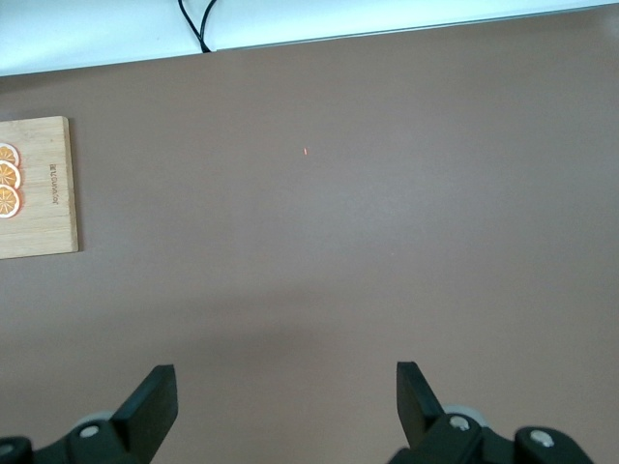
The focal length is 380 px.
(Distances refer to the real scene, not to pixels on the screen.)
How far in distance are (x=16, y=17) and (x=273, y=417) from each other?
838 millimetres

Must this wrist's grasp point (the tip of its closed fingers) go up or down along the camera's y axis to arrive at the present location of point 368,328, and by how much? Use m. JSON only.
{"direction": "down", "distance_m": 0.102}

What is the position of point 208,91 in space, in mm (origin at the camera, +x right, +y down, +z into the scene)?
(-182, -251, 656)

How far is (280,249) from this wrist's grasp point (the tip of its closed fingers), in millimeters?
486

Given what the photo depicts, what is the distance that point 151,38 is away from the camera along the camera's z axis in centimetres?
65.9

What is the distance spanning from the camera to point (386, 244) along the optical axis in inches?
25.28

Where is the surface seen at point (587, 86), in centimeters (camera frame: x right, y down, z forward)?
(47.4, -25.3, 63.7)

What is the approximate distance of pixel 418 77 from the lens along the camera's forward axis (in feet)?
2.120

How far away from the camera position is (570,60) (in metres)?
0.639

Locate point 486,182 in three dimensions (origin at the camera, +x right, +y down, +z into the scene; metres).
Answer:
(0.300, -0.088, 0.639)

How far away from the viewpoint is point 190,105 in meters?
0.657

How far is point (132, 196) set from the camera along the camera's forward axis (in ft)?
2.152

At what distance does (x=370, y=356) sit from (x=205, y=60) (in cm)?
59.2

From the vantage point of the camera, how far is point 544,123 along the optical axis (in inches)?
25.13

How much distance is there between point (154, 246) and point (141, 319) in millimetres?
130

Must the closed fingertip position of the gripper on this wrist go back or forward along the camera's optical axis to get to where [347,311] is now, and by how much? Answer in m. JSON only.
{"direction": "forward", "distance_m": 0.478}

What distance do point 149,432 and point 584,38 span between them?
838 mm

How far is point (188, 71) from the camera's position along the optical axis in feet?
2.159

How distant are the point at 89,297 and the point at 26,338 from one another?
0.444 feet

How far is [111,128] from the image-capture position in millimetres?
660

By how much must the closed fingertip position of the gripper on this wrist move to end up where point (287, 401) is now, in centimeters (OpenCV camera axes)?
(-3.1, 23.0, 47.7)

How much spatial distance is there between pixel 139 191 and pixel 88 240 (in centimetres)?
12.5
